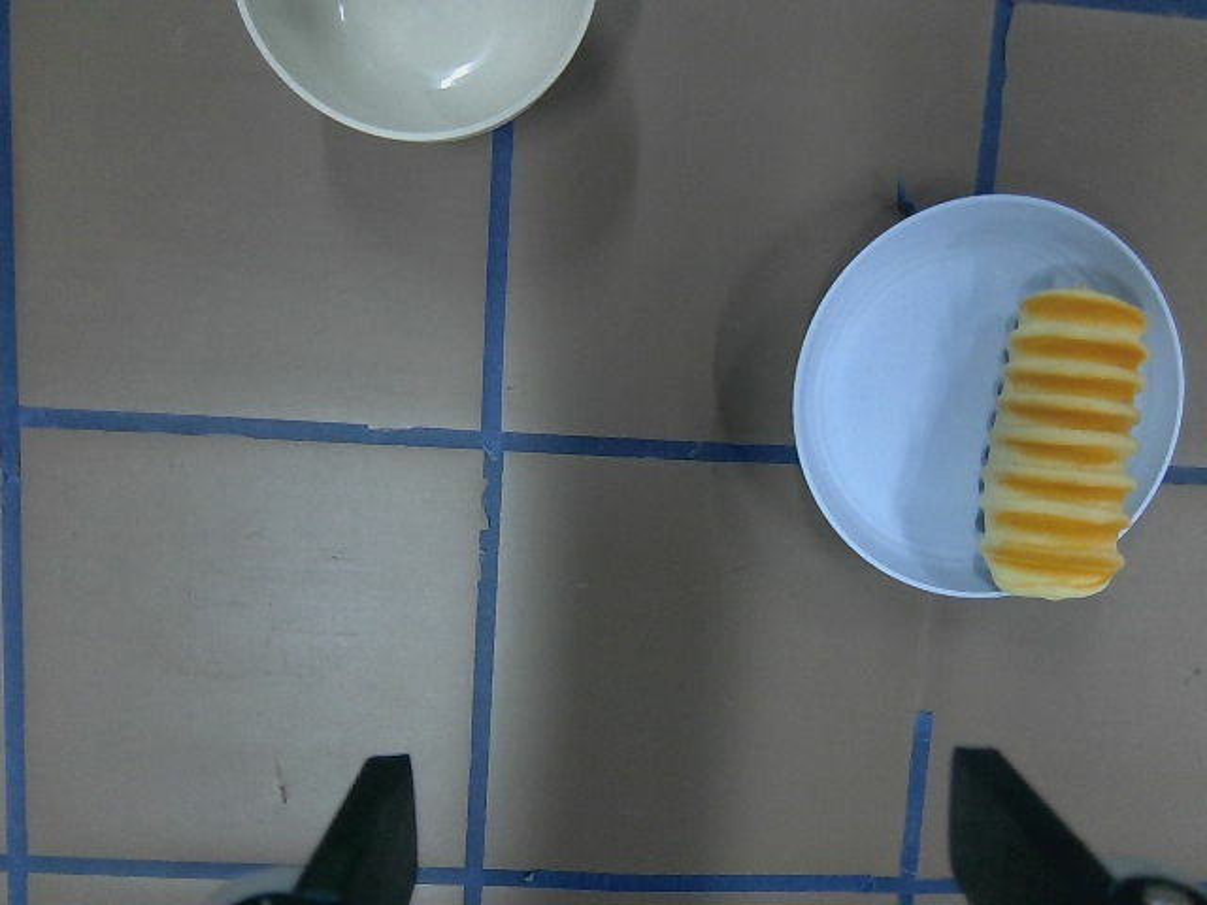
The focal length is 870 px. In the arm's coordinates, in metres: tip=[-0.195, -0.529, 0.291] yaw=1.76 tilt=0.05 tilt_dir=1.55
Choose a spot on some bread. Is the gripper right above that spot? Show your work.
Bread: at (1058, 481)
Going straight down, the gripper lands at: (604, 500)
Gap right in the image: about 0.211 m
Gap up in the image: about 0.013 m
Image right, in the arm's axes = (cos(yaw), sin(yaw)) = (cos(1.76), sin(1.76)) = (-0.188, 0.982)
Image up, in the arm's axes = (-sin(yaw), cos(yaw)) = (-0.982, -0.188)
Move = gap right * image right + gap up * image up = 0.211 * (-0.188, 0.982) + 0.013 * (-0.982, -0.188) = (-0.052, 0.205) m
Target = tip + move = (-0.195, -0.529) + (-0.052, 0.205) = (-0.247, -0.324) m
Length of the move = sqrt((-0.052)^2 + 0.205^2) = 0.211 m
Lined up (within 0.02 m)? 0.211 >= 0.02, so no
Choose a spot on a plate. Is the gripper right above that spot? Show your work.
Plate: at (898, 368)
Going straight down, the gripper lands at: (604, 500)
Gap right in the image: about 0.152 m
Gap up in the image: about 0.067 m
Image right, in the arm's axes = (cos(yaw), sin(yaw)) = (cos(1.76), sin(1.76)) = (-0.188, 0.982)
Image up, in the arm's axes = (-sin(yaw), cos(yaw)) = (-0.982, -0.188)
Move = gap right * image right + gap up * image up = 0.152 * (-0.188, 0.982) + 0.067 * (-0.982, -0.188) = (-0.094, 0.137) m
Target = tip + move = (-0.195, -0.529) + (-0.094, 0.137) = (-0.289, -0.392) m
Length of the move = sqrt((-0.094)^2 + 0.137^2) = 0.166 m
Lined up (within 0.02 m)? 0.166 >= 0.02, so no
